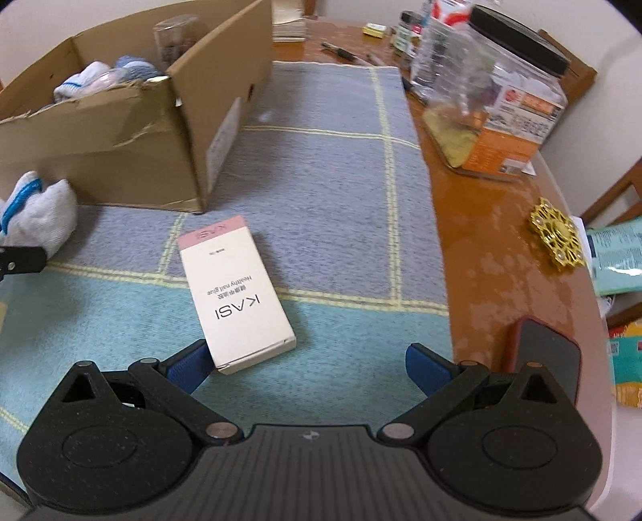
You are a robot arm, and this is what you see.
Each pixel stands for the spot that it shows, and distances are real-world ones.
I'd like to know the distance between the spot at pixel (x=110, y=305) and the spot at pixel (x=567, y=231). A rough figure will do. 15 inches.
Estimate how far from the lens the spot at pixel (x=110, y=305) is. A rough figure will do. 6 inches.
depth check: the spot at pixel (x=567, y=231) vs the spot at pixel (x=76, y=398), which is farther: The spot at pixel (x=567, y=231).
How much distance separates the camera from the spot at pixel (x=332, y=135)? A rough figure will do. 9 inches.
